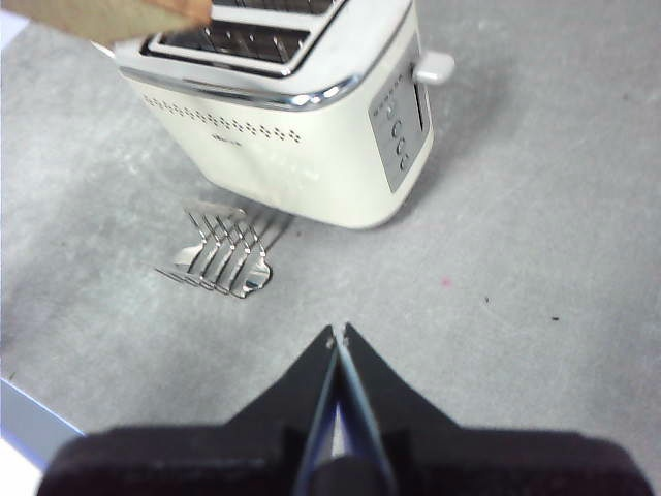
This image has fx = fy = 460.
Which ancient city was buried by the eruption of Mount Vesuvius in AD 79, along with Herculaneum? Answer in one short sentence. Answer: Pompeii was buried by the eruption.
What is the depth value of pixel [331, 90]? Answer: 30.7 cm
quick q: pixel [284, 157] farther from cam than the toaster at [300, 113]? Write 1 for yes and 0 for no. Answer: 1
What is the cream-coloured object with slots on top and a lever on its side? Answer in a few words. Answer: A toaster
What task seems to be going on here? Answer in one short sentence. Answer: A gripper seems to be working near a toaster, perhaps for a toast-making task.
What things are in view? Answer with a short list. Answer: toaster, small metal rack, dark gripper fingers, blurry tan object, grey surface
